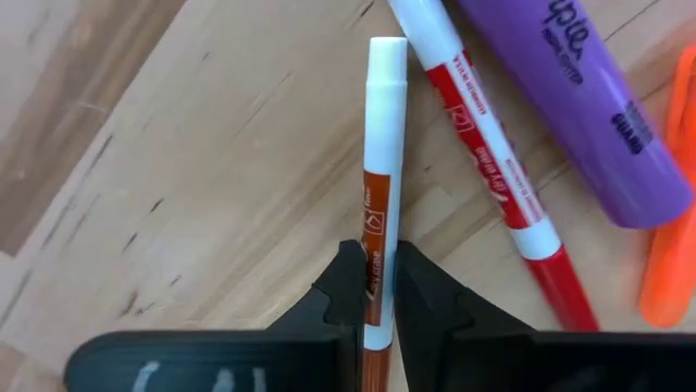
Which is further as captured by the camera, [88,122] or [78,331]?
[78,331]

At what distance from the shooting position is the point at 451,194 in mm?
87

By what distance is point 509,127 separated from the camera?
3.19 inches

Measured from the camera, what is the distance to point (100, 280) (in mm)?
103

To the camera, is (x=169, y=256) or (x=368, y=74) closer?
(x=368, y=74)

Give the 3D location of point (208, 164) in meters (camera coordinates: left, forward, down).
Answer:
(0.035, 0.087, -0.009)

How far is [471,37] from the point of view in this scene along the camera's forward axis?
0.248 ft

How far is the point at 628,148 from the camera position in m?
0.069

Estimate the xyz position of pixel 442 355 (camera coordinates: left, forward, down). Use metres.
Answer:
(-0.017, 0.066, 0.029)

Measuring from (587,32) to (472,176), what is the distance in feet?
0.118

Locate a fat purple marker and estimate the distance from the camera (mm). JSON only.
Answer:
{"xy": [587, 109], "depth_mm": 68}

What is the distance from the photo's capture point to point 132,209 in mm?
93

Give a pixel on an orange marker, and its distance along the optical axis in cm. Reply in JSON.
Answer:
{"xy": [669, 261], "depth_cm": 9.1}

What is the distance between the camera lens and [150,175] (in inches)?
3.50

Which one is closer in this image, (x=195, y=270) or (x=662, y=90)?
(x=662, y=90)

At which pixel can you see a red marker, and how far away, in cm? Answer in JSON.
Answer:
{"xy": [489, 175], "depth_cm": 8.1}

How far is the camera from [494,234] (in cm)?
9.1

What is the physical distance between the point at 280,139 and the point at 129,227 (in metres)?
0.050

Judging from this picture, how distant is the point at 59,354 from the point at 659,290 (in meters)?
0.185

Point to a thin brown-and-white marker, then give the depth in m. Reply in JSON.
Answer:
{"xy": [381, 196], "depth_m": 0.086}
